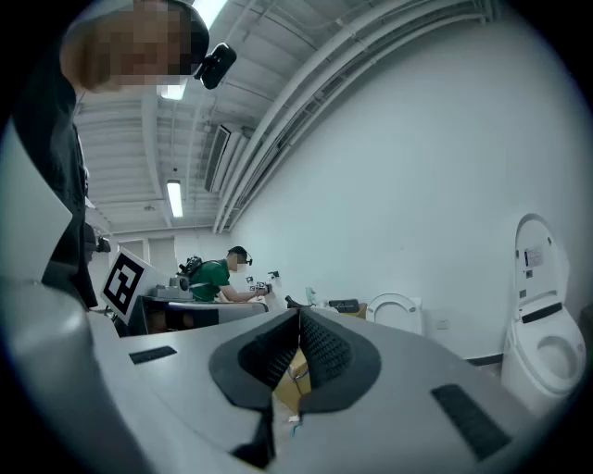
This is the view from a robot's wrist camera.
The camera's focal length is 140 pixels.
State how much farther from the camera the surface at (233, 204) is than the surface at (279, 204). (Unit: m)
approximately 0.60 metres
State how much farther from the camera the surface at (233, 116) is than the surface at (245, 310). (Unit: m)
approximately 1.19 metres
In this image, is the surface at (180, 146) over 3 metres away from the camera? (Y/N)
N
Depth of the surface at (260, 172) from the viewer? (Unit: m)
approximately 2.05 metres
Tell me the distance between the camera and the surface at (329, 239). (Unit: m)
approximately 1.37 metres
